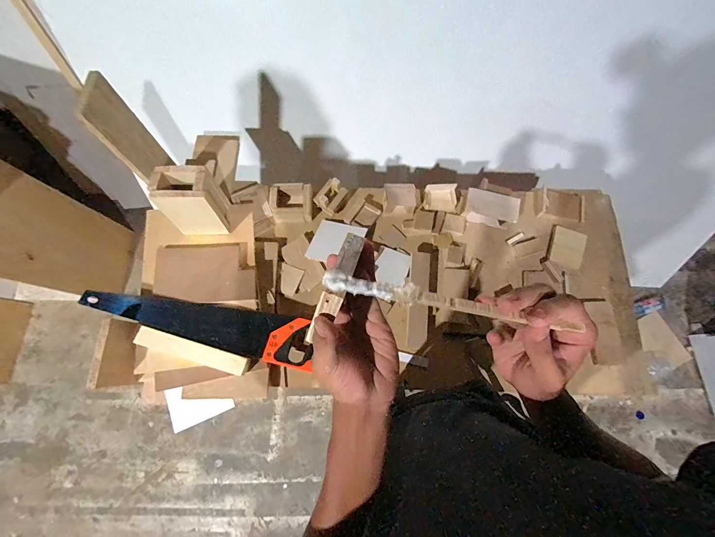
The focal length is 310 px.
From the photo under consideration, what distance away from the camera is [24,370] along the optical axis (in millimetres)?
1468

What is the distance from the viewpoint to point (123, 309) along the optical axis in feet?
2.13

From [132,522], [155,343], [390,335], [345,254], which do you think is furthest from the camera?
[132,522]

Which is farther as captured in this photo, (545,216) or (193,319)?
(545,216)

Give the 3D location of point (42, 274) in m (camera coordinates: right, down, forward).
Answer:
(-1.220, 0.021, 1.201)

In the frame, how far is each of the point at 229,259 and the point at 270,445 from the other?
1.05 m

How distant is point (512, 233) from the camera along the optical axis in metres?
0.83

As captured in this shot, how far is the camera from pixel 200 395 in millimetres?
675

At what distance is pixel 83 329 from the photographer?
1.50 m

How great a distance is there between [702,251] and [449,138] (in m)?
1.45

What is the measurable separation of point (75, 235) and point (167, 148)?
0.65 m

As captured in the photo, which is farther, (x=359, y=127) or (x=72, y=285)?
(x=72, y=285)

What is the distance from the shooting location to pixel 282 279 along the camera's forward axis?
0.78 metres

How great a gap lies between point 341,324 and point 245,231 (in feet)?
1.79

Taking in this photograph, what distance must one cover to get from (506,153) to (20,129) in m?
2.27

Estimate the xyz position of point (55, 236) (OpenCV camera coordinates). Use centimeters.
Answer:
(-123.3, -13.1, 126.8)

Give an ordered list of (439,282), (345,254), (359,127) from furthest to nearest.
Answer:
(359,127) → (439,282) → (345,254)

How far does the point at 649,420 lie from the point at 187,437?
2.06 metres

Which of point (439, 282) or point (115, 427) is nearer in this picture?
point (439, 282)

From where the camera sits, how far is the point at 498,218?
0.81 m

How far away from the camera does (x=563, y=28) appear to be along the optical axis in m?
0.94

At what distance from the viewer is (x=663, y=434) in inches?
52.49

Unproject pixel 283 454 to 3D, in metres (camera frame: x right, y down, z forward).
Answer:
(-0.335, 0.835, 1.395)
